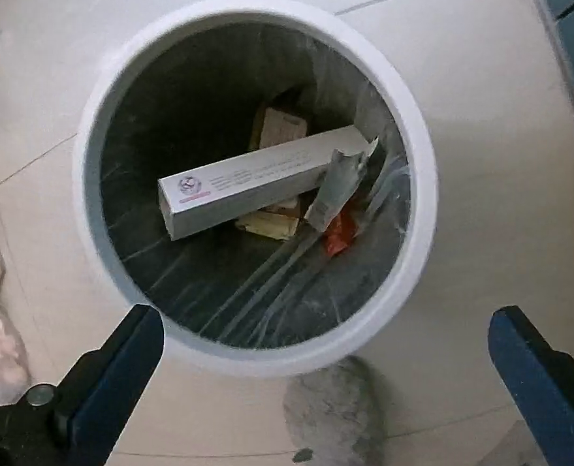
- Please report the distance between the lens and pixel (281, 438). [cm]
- I'd say 56.7 cm.
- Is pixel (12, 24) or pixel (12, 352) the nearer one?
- It's pixel (12, 24).
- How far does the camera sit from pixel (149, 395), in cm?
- I'd estimate 62.1 cm.
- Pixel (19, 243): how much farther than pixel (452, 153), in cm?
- About 22.4 cm.
